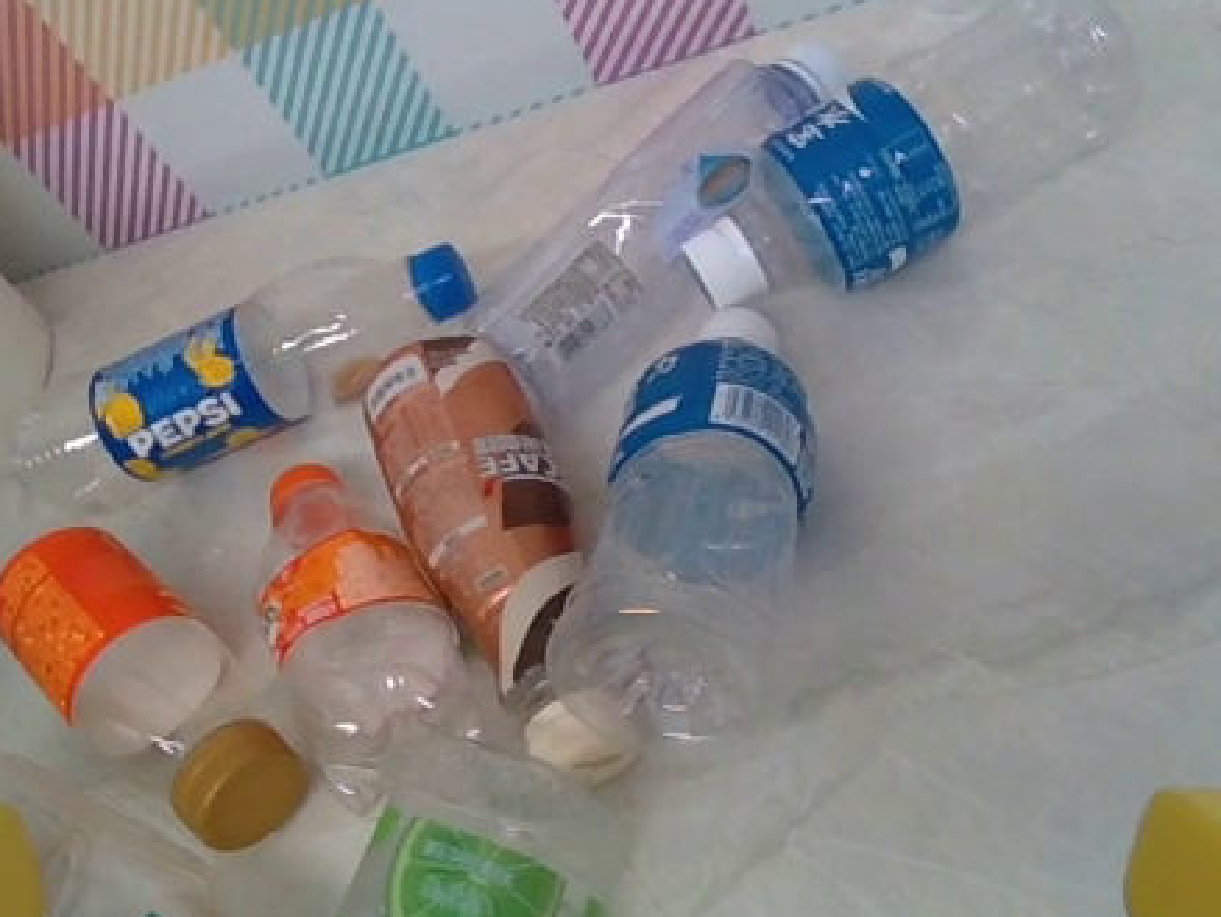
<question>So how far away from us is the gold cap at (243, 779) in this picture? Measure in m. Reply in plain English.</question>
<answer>About 0.352m.</answer>
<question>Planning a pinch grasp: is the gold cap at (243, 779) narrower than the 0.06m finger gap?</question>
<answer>Yes</answer>
